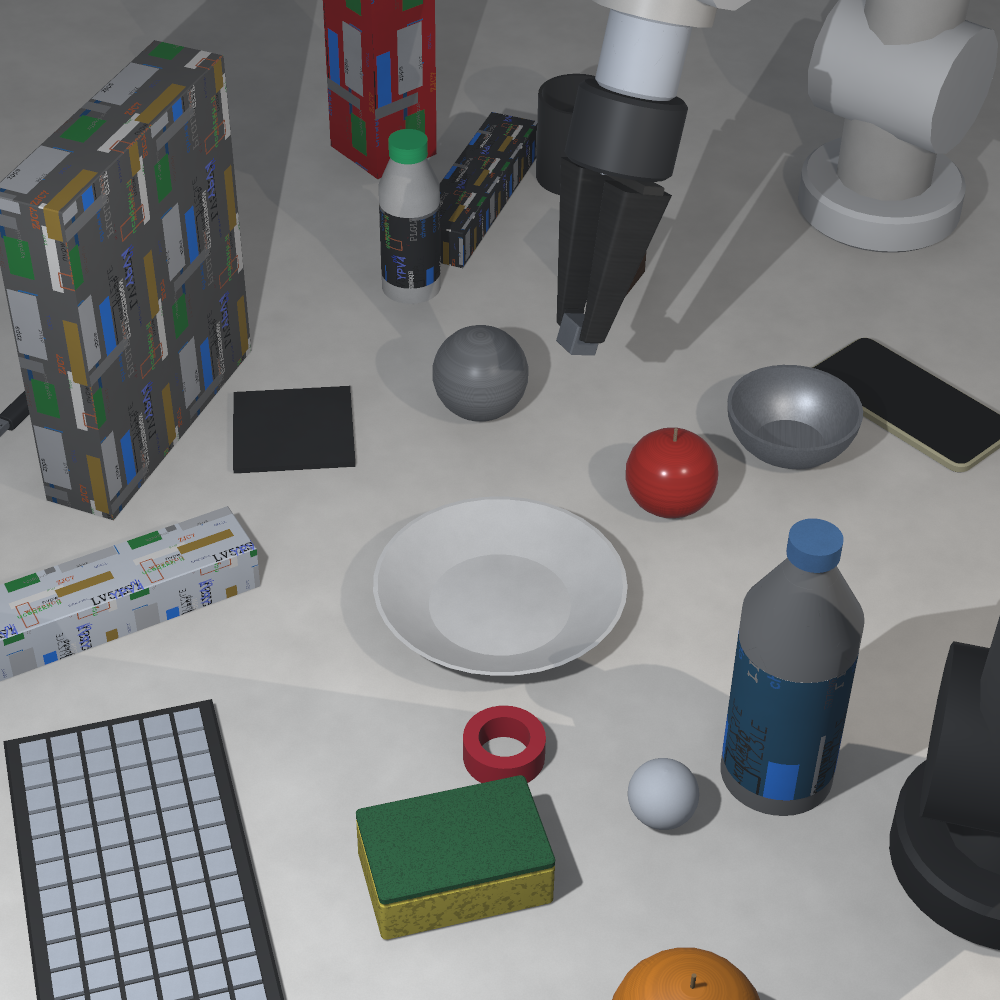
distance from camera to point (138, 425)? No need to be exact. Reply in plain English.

Around 135 centimetres.

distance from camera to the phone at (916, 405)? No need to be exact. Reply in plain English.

Around 145 centimetres.

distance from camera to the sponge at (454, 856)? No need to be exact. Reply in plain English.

Around 109 centimetres.

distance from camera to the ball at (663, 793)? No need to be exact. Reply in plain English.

Around 113 centimetres.

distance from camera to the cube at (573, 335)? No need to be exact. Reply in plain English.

Around 131 centimetres.

